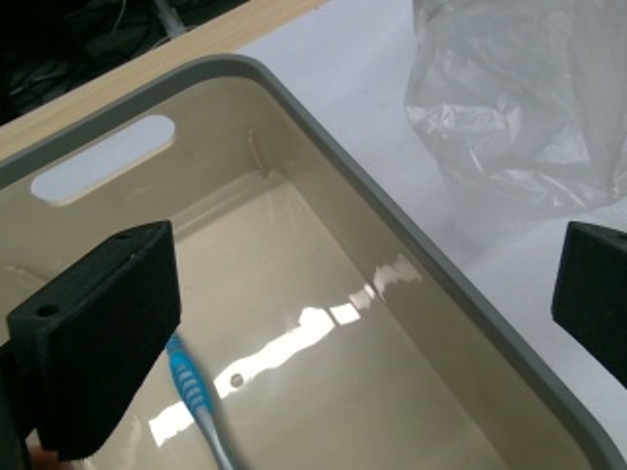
- depth to the spot at (494,196) (inches): 9.7
- depth to the spot at (314,204) (inches): 10.1
- depth to the spot at (277,347) (inches): 8.9
- depth to the spot at (259,406) (inches): 8.4
- depth to the spot at (159,378) (inches): 9.2
- depth to the spot at (365,382) (inches): 8.2
- depth to the spot at (426,375) (inches): 8.0
